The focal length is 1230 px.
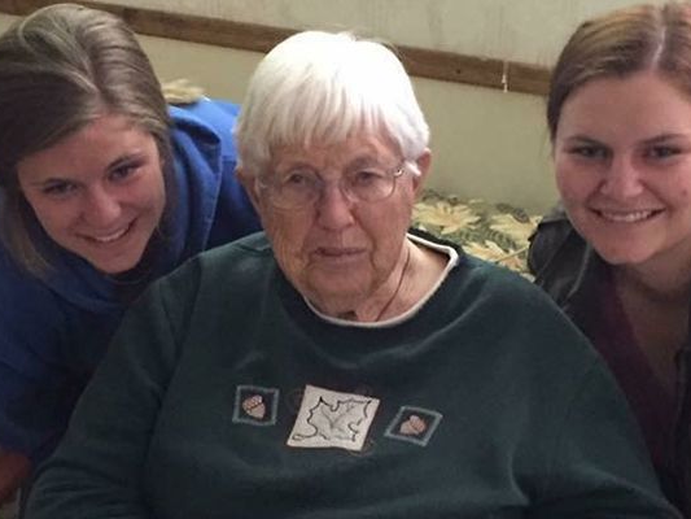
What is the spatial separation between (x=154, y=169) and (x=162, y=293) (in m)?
0.18

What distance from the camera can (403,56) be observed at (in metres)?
2.69

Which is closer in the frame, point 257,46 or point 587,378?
point 587,378

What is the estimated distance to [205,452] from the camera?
4.71ft

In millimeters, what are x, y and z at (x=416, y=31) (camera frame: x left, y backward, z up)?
(-157, -2697, 500)

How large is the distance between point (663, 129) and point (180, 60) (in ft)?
5.86

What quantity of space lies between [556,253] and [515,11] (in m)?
1.02

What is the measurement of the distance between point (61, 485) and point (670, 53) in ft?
2.89

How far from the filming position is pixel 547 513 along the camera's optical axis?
142 centimetres

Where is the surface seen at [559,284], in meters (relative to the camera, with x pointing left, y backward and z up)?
(-0.29, -1.67, -0.03)

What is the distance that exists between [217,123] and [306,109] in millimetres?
467

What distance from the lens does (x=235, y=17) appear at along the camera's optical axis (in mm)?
2880

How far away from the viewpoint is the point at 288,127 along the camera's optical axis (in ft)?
4.50

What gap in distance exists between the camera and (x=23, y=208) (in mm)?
1619

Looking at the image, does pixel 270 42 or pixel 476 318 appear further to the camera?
pixel 270 42

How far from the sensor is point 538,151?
2.66 meters

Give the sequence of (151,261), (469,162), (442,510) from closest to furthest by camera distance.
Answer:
(442,510) < (151,261) < (469,162)

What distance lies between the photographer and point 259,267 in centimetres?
154

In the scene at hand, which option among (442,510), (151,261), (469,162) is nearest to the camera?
(442,510)

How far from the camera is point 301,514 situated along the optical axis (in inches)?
55.2

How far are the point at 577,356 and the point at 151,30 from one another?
185cm

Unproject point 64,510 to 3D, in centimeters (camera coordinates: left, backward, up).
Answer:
(33, -145, -30)

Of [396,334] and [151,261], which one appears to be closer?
[396,334]
